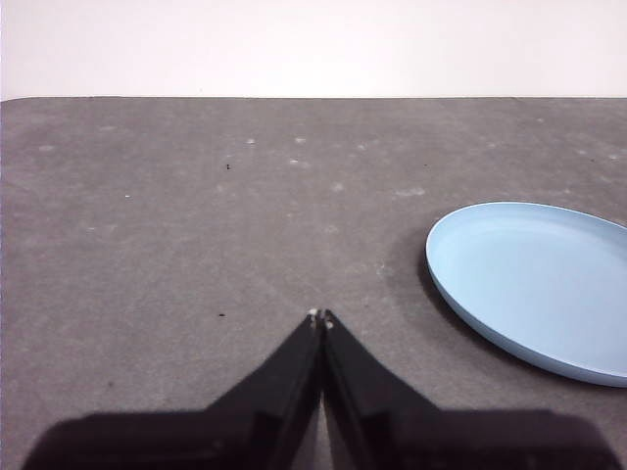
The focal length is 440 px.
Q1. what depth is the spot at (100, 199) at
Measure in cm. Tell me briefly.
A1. Roughly 42.8 centimetres.

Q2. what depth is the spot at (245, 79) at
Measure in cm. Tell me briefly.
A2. Roughly 73.7 centimetres.

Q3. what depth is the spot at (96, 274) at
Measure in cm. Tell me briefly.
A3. Roughly 33.1 centimetres.

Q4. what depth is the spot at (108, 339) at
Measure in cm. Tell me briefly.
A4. Roughly 27.8 centimetres.

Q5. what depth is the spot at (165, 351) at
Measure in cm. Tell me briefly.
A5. Roughly 27.3 centimetres.

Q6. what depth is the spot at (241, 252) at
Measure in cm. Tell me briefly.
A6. Roughly 36.5 centimetres.

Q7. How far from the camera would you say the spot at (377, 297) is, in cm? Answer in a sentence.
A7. It's roughly 32.5 centimetres from the lens.

